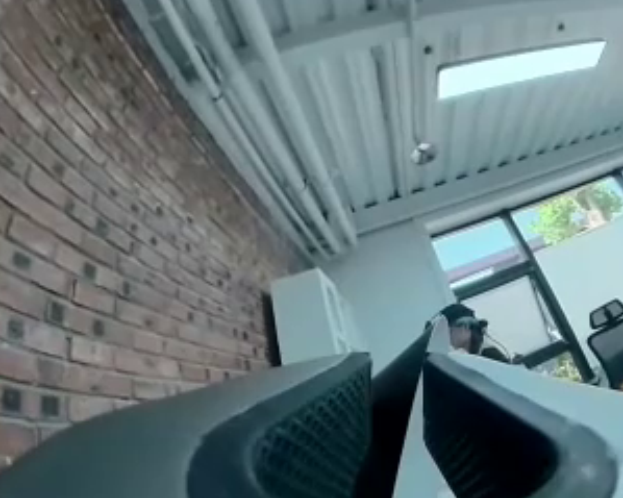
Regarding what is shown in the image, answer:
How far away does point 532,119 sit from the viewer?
2.196 meters

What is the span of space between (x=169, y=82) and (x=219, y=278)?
831mm

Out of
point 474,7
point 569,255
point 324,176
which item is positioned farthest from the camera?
point 569,255

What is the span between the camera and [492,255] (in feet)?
9.190

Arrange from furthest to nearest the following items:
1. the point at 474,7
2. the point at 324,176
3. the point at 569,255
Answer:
the point at 569,255 → the point at 324,176 → the point at 474,7

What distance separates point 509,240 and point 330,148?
6.780ft

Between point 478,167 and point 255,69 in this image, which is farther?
point 478,167

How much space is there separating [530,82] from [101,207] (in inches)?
106.28

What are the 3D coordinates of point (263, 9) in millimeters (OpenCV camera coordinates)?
(-297, -1163, 1328)

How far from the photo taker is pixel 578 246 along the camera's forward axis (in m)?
2.513

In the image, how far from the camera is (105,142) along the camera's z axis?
81.0cm

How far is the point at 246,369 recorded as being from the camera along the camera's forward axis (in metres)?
1.265

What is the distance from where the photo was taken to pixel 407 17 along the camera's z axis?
48.41 inches

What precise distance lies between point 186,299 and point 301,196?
1126 mm

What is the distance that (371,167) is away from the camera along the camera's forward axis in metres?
2.537

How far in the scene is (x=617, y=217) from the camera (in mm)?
2438

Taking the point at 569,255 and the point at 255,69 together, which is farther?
the point at 569,255

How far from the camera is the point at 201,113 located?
56.79 inches

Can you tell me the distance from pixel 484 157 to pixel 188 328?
2813 mm

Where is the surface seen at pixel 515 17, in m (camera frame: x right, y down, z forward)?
(1.038, -1.239, 1.164)

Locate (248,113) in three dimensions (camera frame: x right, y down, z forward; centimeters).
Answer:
(-31.1, -61.9, 141.1)

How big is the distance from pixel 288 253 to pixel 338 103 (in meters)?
1.106

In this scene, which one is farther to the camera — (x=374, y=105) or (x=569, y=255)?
(x=569, y=255)
